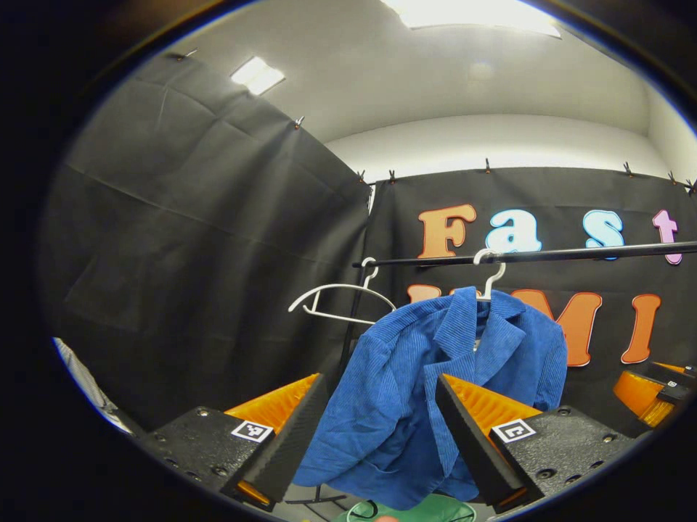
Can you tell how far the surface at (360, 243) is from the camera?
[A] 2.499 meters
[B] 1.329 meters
B
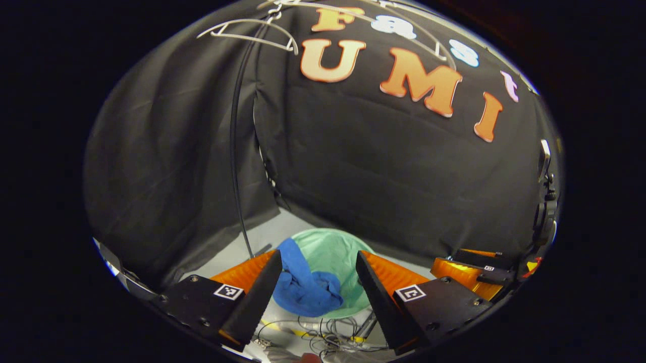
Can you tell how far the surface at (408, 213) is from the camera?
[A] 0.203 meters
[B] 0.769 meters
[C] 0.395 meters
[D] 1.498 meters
B
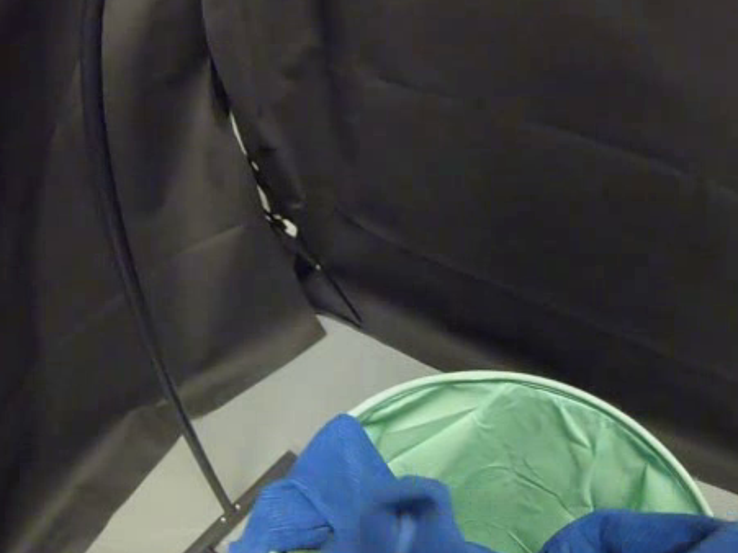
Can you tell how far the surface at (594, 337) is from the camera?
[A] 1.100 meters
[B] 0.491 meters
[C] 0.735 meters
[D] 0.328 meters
C
